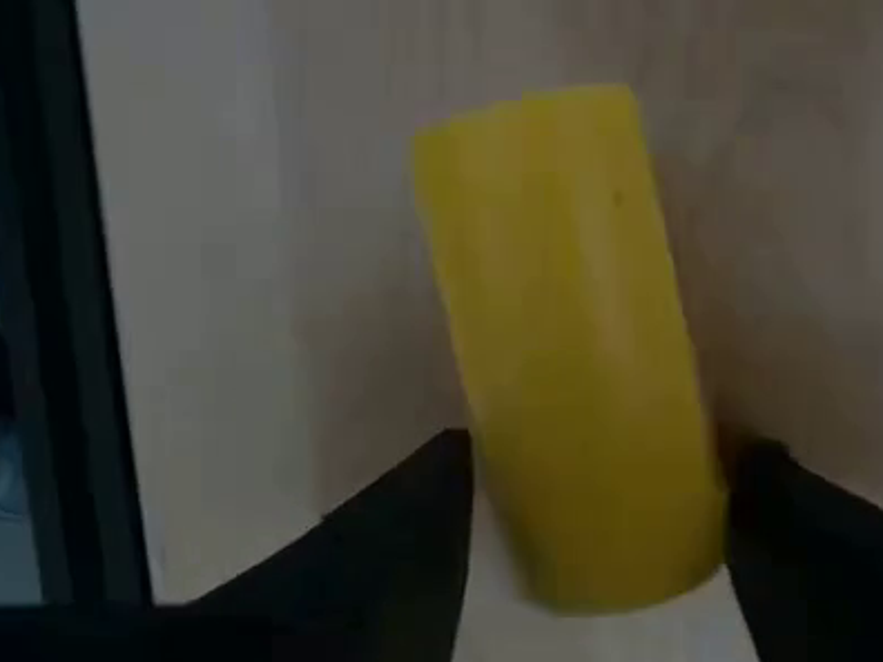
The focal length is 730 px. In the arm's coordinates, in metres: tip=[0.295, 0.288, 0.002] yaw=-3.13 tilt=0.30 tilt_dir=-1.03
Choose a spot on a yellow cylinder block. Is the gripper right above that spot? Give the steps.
Yellow cylinder block: pixel (567, 335)
Going straight down, the gripper lands at: (597, 449)
Error right in the image ≈ -0.002 m
Error up in the image ≈ 0.020 m
Image right, in the arm's axes = (cos(yaw), sin(yaw)) = (cos(-3.13), sin(-3.13)) = (-1.000, -0.012)
Image up, in the arm's axes = (-sin(yaw), cos(yaw)) = (0.012, -1.000)
Move = error right · image right + error up · image up = -0.002 · (-1.000, -0.012) + 0.020 · (0.012, -1.000) = (0.002, -0.020) m
Goal = tip + move = (0.295, 0.288) + (0.002, -0.020) = (0.297, 0.268) m
Distance to move = √(0.002² + (-0.020)²) = 0.02010 m
Lined up (within 0.02 m)? 0.02010 ≥ 0.02, so no
